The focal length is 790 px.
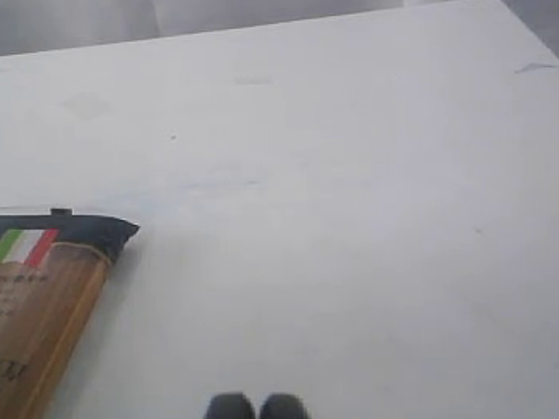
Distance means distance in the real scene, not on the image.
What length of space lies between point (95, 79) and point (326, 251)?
306mm

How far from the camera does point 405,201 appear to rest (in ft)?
1.546

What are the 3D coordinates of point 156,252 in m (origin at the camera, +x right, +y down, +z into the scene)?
(-0.069, 0.024, 0.443)

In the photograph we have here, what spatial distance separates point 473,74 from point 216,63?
20.4 centimetres

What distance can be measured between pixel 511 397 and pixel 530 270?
3.55 inches

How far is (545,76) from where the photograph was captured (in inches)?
23.44

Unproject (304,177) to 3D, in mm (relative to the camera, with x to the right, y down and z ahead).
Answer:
(16, -20, 500)

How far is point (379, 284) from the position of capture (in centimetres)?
40.8

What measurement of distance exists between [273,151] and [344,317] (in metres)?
0.171

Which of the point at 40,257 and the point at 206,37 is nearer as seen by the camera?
the point at 40,257

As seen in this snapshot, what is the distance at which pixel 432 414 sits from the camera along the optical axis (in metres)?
0.336

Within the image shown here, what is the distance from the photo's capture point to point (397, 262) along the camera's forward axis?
0.423 meters

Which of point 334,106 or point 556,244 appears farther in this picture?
point 334,106

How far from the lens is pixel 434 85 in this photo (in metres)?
0.595

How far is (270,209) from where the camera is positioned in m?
0.472

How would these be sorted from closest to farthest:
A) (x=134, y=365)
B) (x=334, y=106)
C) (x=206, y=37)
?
(x=134, y=365)
(x=334, y=106)
(x=206, y=37)

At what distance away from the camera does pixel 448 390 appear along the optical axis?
0.346 m

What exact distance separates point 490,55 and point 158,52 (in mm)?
274

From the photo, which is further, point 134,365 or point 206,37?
point 206,37

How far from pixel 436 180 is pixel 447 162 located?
0.075ft

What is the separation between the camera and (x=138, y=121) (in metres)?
0.580

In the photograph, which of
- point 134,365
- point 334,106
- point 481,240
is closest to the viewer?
point 134,365

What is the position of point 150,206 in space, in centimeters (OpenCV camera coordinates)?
(-7.9, -0.2, 48.3)
